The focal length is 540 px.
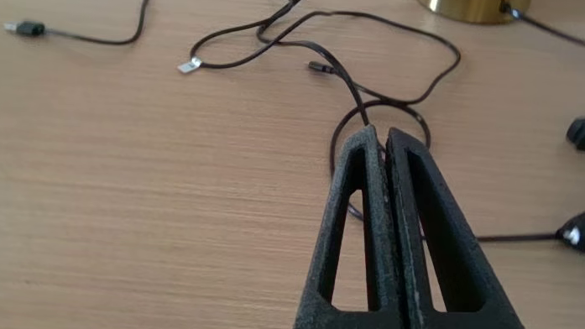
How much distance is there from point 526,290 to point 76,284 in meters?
0.256

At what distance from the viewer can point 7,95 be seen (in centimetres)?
41.6

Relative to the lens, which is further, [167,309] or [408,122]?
[408,122]

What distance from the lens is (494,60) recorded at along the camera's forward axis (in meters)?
0.463

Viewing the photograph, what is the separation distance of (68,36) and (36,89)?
2.59 inches

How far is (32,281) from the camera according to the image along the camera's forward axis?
311mm

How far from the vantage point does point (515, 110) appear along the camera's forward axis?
421mm

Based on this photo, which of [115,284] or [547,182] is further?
[547,182]

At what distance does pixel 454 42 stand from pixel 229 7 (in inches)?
8.10

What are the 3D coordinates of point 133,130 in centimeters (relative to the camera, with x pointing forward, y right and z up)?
(39.3, -10.9, 2.4)

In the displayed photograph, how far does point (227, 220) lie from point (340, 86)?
0.501 ft

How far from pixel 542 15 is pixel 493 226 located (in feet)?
0.902

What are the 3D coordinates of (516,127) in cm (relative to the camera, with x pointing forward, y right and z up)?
(40.8, 17.3, 2.9)

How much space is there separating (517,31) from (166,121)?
0.327 metres

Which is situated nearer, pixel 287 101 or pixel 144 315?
pixel 144 315

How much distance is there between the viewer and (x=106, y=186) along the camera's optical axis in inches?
14.12

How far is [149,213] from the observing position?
34.4cm

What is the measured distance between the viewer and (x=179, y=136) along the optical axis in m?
0.390

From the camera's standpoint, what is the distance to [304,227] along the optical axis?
0.340m

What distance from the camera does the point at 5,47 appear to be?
1.493 ft

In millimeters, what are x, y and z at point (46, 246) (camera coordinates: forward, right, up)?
(327, -140, -47)
